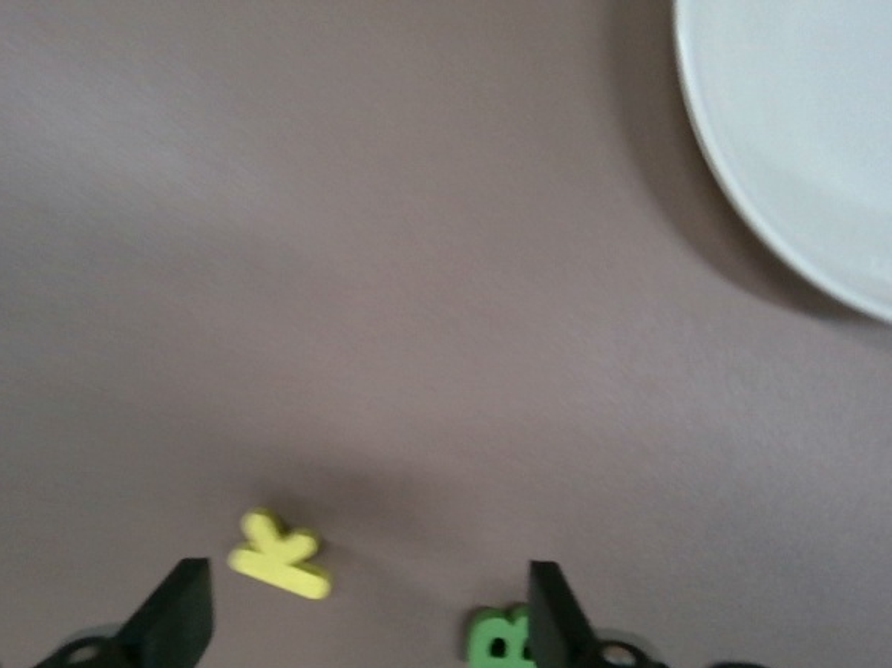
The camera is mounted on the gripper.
> After a 20 millimetres push forward along its pointing axis, is the end effector still shy of the green letter at (x=498, y=644)?
yes
> In this camera frame, is the green letter at (x=498, y=644) above or below where the gripper is pointing, i.e. should it move up or down?
down
> With respect to the gripper, is the green letter at (x=498, y=644) located on the left or on the right?
right
